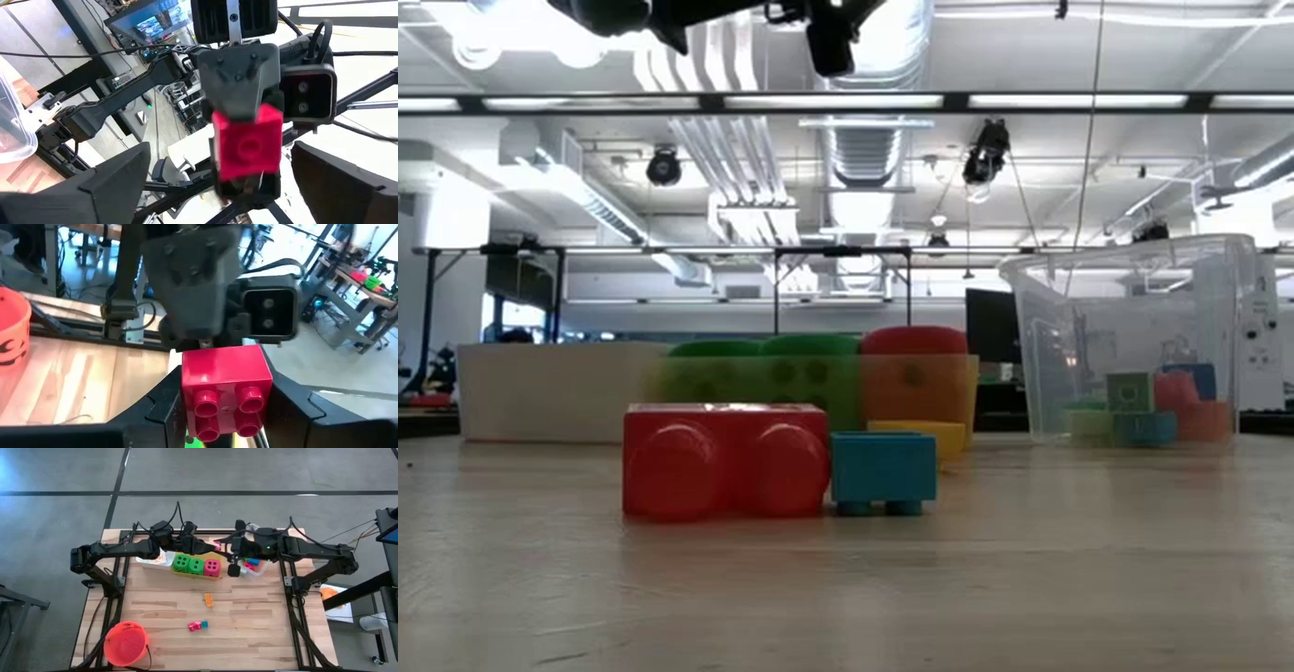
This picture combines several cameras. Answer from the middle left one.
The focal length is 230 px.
**Question:** Calculate the distance from the red block seen at 226,392 to the surface at 318,275.
**Answer:** about 164.7 inches

**Question:** Calculate the distance from the surface at 139,379 to the surface at 99,225.
**Answer:** about 46.6 inches

**Question:** Calculate the distance from the surface at 191,235 to the surface at 270,413.
**Answer:** about 3.8 inches

**Question:** Calculate the distance from the surface at 4,245 to the surface at 272,237.
**Answer:** about 159.4 inches

**Question:** What's the distance from my viewpoint to the red block seen at 226,392?
**Answer:** about 3.3 inches

**Question:** What's the front-to-back distance from the surface at 139,379 to the surface at 4,245, relative to the camera?
**Answer:** about 47.6 inches

**Question:** camera to the surface at 99,225 distance pls
**Answer:** about 54.2 inches

**Question:** Determine whether the surface at 270,413 is positioned farther from the camera than the surface at 191,235.
**Answer:** no

